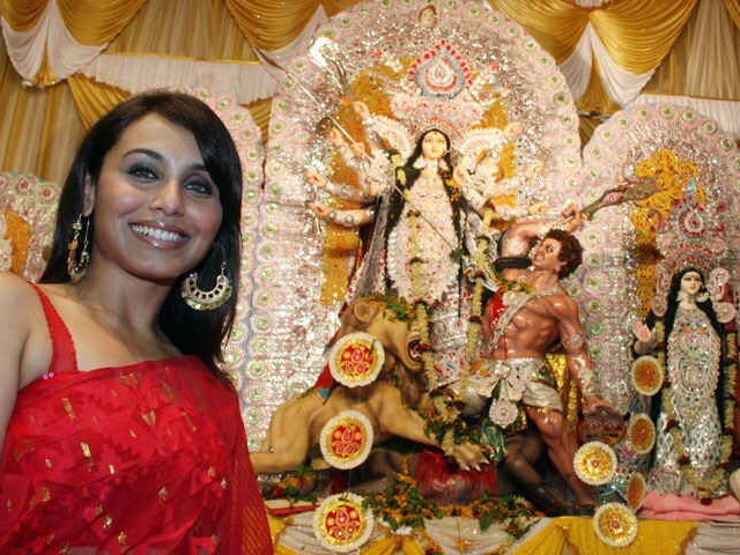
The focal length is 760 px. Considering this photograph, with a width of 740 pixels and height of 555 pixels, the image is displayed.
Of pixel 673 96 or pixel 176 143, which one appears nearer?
pixel 176 143

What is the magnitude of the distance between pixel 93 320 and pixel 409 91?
13.7 feet

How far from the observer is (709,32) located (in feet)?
19.0

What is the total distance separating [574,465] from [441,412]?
0.78m

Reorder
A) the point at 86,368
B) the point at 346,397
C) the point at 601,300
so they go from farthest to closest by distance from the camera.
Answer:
the point at 601,300 > the point at 346,397 > the point at 86,368

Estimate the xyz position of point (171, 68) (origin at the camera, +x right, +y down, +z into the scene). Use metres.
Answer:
(-1.36, -1.43, 5.20)

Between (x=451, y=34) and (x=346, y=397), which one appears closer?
(x=346, y=397)

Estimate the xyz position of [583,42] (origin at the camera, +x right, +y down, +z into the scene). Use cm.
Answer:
(153, -169, 549)

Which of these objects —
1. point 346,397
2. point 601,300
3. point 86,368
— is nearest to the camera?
point 86,368

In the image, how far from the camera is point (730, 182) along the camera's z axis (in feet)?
17.1

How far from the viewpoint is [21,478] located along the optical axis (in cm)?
90

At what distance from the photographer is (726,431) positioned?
4.68 metres

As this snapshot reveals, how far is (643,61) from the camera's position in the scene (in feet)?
18.1

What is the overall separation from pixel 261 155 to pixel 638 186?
2362 mm

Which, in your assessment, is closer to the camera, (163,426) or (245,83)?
(163,426)

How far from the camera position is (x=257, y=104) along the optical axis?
5.21 metres

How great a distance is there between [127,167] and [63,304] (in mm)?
222

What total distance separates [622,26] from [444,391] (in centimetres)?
315

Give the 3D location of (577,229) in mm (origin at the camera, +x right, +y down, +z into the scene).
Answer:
(1333, -308, 4918)

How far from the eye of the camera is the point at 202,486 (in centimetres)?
111

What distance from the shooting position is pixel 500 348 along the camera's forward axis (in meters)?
4.25

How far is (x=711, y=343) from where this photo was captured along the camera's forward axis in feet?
15.9

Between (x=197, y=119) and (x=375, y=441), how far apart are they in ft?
9.91
